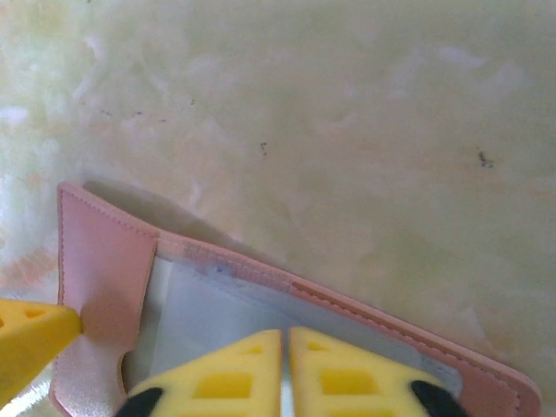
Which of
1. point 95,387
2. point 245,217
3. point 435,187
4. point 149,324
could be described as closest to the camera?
point 435,187

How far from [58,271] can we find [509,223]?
0.158 m

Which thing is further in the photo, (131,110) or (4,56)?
(4,56)

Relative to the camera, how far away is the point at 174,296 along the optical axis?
116 mm

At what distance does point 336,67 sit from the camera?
8.7 centimetres

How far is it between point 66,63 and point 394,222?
0.442 feet

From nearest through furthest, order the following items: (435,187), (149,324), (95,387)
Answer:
(435,187) < (149,324) < (95,387)

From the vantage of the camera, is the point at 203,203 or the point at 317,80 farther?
the point at 203,203

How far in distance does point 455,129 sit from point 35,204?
167 millimetres

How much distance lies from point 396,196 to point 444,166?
0.040 feet

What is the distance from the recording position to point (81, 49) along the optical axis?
131 mm

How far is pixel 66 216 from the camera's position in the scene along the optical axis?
0.138 m

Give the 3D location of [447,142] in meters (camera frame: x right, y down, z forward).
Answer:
(0.037, -0.014, 0.077)

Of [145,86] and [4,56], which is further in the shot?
[4,56]

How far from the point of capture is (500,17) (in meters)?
0.070

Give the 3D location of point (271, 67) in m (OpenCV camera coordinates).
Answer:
(-0.002, -0.037, 0.095)

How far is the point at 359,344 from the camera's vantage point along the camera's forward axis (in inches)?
3.47

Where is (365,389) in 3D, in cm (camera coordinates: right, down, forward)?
(1.7, 3.6, 7.2)

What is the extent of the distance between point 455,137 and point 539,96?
1.6 cm

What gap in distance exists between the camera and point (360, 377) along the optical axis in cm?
7.1

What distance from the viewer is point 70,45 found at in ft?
0.440

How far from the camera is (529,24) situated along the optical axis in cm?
6.8

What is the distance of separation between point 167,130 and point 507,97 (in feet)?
0.304
